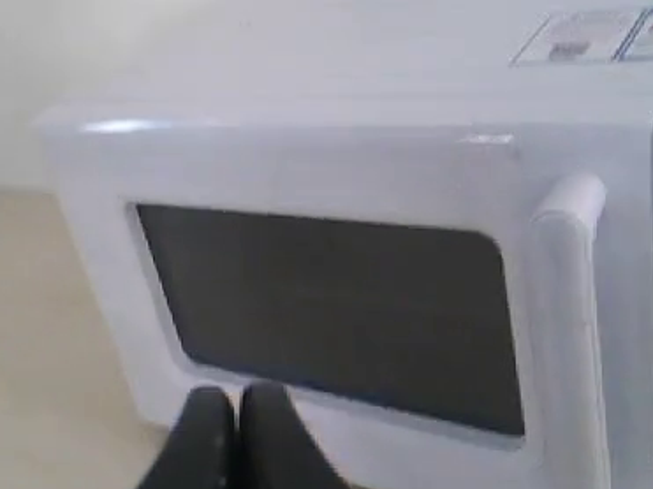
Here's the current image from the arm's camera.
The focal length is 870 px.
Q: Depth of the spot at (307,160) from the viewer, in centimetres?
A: 41.6
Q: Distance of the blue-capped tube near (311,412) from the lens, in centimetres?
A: not found
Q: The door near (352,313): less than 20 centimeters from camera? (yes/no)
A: no
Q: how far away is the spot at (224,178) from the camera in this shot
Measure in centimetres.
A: 45.3
